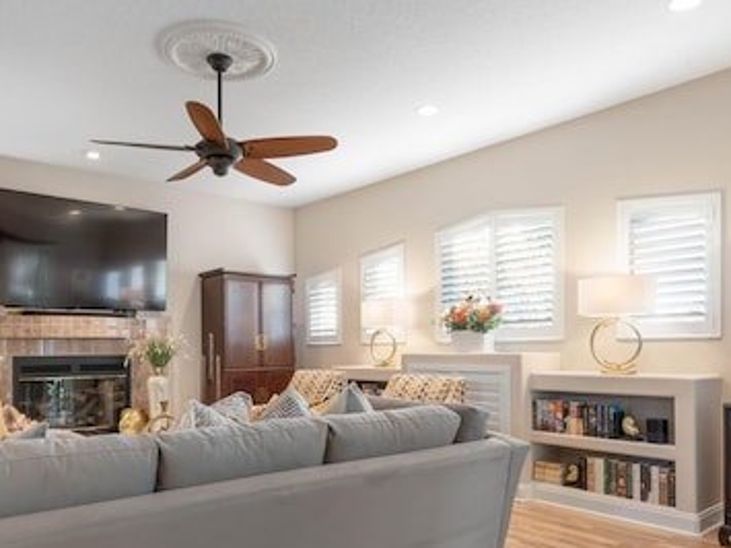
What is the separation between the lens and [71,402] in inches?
213

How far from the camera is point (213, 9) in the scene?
3161 mm

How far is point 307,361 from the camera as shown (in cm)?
720

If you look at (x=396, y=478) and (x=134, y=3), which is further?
(x=134, y=3)

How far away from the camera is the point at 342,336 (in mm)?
6757

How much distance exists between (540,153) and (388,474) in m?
3.73

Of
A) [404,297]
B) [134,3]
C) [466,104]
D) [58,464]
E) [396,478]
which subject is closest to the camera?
[58,464]

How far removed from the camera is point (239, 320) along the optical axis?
6344 millimetres

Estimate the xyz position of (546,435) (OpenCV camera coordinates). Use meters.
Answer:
(1.31, 1.20, 4.36)

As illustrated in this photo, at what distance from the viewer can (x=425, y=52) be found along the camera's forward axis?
3712 mm

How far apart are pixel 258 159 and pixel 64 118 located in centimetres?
192

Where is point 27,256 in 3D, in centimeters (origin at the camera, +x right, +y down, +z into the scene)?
(-305, -14, 527)

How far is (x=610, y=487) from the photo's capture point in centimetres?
407

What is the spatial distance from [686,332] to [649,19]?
1995 millimetres

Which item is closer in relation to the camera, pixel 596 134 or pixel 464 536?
pixel 464 536

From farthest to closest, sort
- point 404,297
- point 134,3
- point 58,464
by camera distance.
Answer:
point 404,297, point 134,3, point 58,464

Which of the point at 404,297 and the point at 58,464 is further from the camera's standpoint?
the point at 404,297

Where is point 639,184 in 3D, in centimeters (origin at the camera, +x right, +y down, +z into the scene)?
(194, -61, 451)

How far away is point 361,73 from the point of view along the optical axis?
3.95m

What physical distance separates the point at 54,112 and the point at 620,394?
14.6 ft

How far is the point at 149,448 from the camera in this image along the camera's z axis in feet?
5.41

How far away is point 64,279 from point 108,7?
315cm

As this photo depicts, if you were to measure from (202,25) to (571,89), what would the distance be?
97.4 inches
